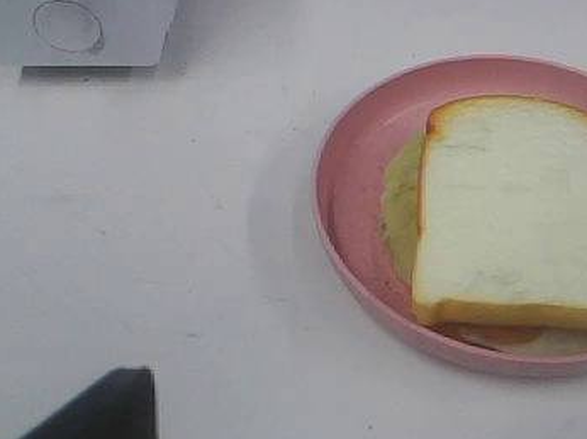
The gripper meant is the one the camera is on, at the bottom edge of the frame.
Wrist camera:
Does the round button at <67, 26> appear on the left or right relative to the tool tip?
Left
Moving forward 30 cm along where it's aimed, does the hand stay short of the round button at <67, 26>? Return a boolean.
True
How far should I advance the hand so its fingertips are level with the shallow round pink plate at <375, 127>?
Approx. 368 mm
